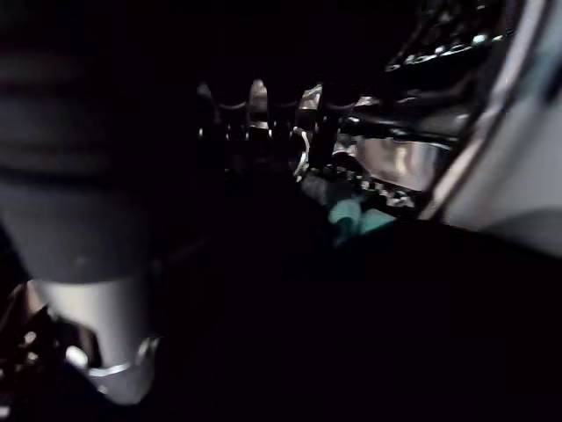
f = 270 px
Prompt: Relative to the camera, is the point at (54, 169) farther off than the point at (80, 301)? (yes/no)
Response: no

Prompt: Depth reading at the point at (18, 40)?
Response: around 7.8 cm

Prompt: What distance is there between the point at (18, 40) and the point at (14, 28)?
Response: around 0.3 cm

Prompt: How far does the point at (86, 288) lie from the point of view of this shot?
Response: around 8.5 cm

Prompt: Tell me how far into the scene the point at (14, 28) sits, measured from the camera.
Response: around 7.6 cm

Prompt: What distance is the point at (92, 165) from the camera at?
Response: around 6.9 cm

